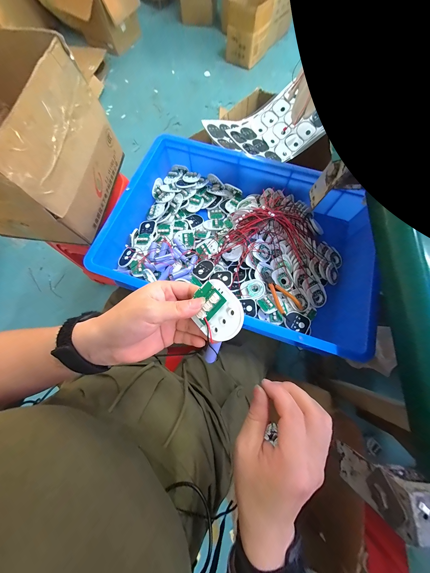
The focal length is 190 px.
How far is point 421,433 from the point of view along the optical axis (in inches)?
9.20

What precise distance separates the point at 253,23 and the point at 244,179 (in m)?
1.587

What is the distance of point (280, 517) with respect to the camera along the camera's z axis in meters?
0.140

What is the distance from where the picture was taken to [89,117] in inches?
17.64

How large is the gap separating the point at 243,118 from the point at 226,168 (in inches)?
9.51

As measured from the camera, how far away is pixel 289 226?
17.79 inches

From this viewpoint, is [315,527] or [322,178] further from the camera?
[315,527]

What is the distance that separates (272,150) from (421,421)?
704 mm

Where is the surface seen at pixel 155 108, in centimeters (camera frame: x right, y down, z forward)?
(-43.5, -129.1, 138.1)

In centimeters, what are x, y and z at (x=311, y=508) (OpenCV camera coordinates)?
(34.4, 79.0, 67.7)

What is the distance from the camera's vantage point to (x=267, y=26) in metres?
1.311

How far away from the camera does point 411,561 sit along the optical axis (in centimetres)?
17.5

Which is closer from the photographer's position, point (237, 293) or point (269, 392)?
point (269, 392)

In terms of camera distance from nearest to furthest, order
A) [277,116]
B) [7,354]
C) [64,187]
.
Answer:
1. [7,354]
2. [64,187]
3. [277,116]

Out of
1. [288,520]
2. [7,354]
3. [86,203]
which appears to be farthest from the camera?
[86,203]

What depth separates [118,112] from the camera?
1416 mm

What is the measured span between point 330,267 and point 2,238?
1658 millimetres

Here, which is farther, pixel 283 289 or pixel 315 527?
pixel 315 527

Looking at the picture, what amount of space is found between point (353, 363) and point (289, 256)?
67.5 centimetres

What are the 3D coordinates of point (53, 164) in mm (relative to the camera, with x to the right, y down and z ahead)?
(-324, -246, 382)

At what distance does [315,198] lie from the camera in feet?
1.242

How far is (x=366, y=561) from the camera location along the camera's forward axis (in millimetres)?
652

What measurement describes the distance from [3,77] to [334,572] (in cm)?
150.8
